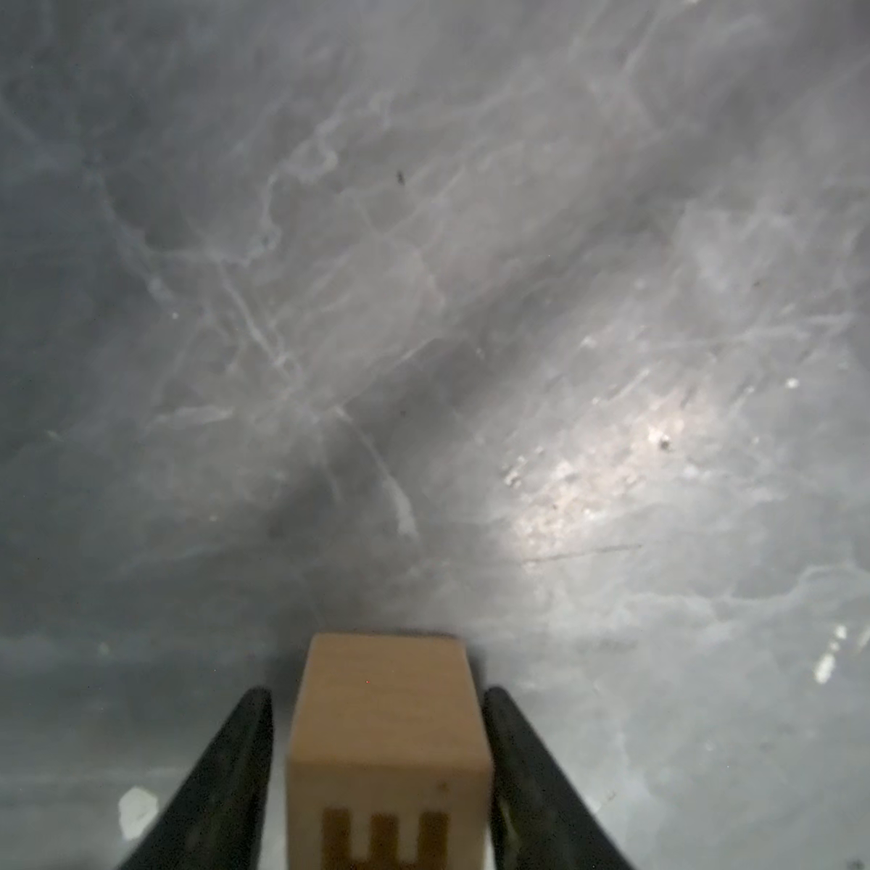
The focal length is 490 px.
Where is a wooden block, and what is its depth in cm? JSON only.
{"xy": [388, 768], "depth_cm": 7.0}
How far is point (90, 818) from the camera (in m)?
0.105
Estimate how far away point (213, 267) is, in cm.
8.2
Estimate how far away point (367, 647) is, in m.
0.090
